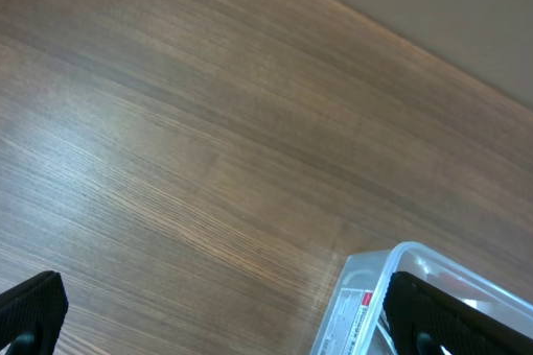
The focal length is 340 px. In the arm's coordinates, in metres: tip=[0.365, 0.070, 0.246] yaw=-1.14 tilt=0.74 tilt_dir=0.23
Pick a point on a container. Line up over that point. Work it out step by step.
Container: at (351, 334)
Going straight down, the gripper lands at: (179, 267)
Error right in the picture ≈ 0.143 m
Error up in the picture ≈ -0.051 m
Picture right, in the arm's axes = (cos(yaw), sin(yaw)) = (cos(-1.14), sin(-1.14)) = (0.418, -0.909)
Picture up, in the arm's axes = (-sin(yaw), cos(yaw)) = (0.909, 0.418)
Move = error right × picture right + error up × picture up = 0.143 × (0.418, -0.909) + (-0.051) × (0.909, 0.418) = (0.013, -0.151) m
Target = tip + move = (0.365, 0.070) + (0.013, -0.151) = (0.378, -0.081) m
Distance to move = √(0.013² + (-0.151)²) = 0.152 m
Lined up to begin with (within 0.02 m)? 0.152 ≥ 0.02, so no
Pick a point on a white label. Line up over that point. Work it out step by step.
White label: at (354, 299)
Going straight down, the gripper lands at: (179, 267)
Error right in the picture ≈ 0.157 m
Error up in the picture ≈ -0.025 m
Picture right, in the arm's axes = (cos(yaw), sin(yaw)) = (cos(-1.14), sin(-1.14)) = (0.418, -0.909)
Picture up, in the arm's axes = (-sin(yaw), cos(yaw)) = (0.909, 0.418)
Move = error right × picture right + error up × picture up = 0.157 × (0.418, -0.909) + (-0.025) × (0.909, 0.418) = (0.043, -0.153) m
Target = tip + move = (0.365, 0.070) + (0.043, -0.153) = (0.408, -0.083) m
Distance to move = √(0.043² + (-0.153)²) = 0.159 m
Lined up to begin with (within 0.02 m)? 0.159 ≥ 0.02, so no
